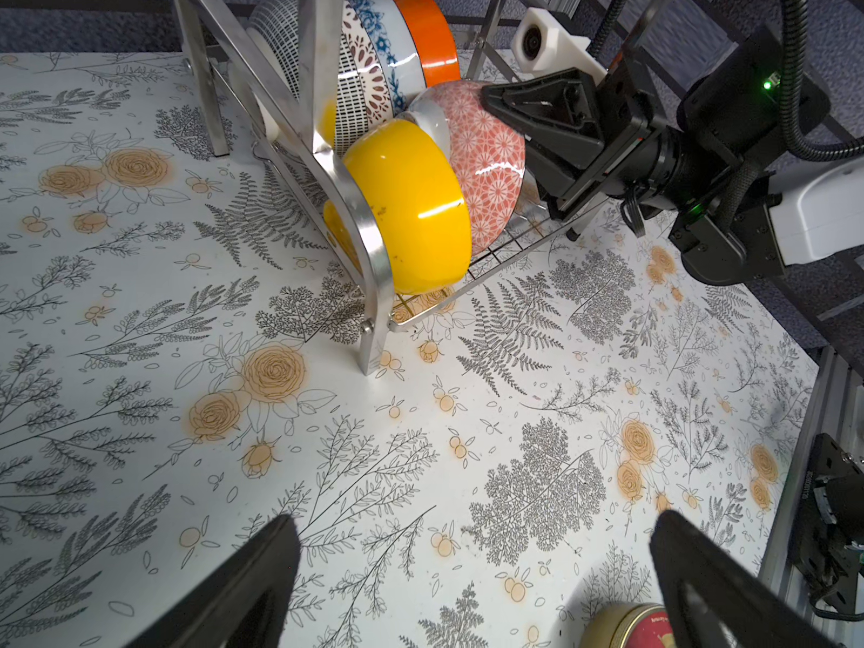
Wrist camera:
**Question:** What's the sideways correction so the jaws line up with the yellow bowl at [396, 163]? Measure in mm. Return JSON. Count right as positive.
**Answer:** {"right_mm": -44}

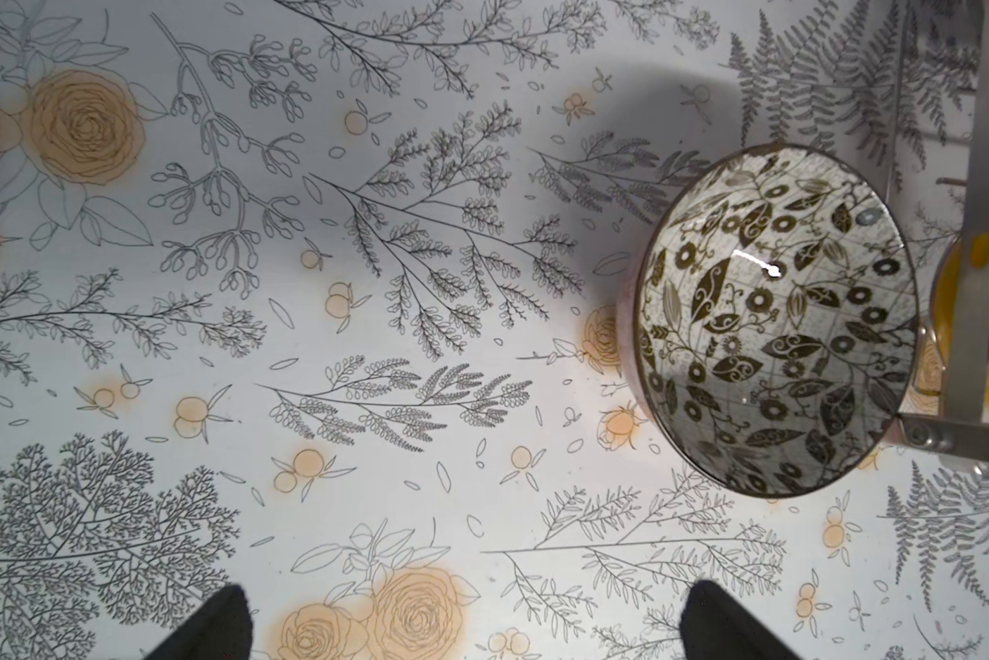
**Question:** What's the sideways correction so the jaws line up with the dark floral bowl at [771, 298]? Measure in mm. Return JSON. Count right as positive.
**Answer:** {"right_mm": 142}

